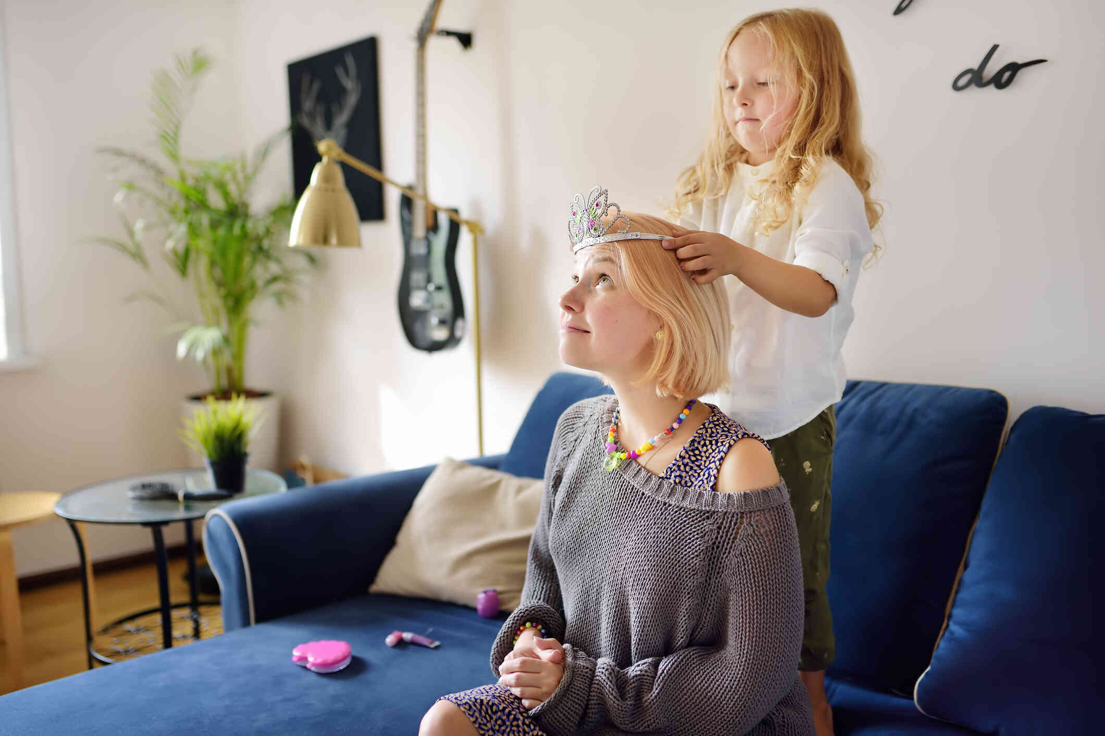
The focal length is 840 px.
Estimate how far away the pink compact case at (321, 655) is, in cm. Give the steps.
Edges: (292, 657), (351, 657)
True size ≈ 11.3 cm
Apparent size = 351 - 292 = 59 px
Depth = focal length · true size / apparent size = 840 · 11.3 / 59 = 160.9 cm
